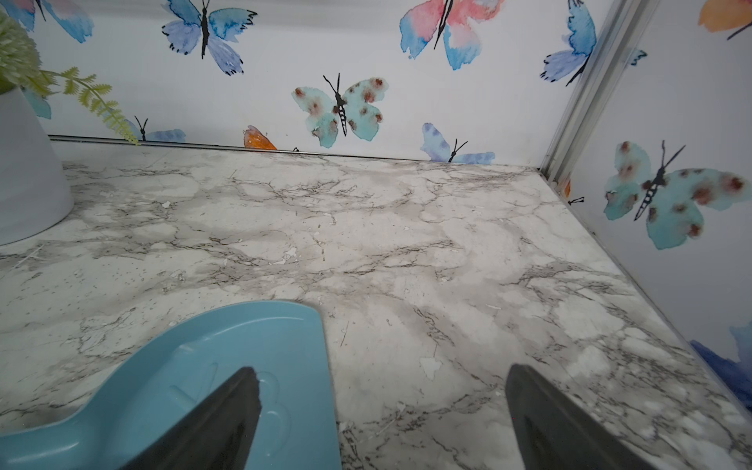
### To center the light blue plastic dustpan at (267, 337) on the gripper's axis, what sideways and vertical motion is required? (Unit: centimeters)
Go 8.6 cm to the left and 6.9 cm down.

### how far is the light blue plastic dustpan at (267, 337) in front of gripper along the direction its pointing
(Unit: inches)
Estimated 3.3 in.

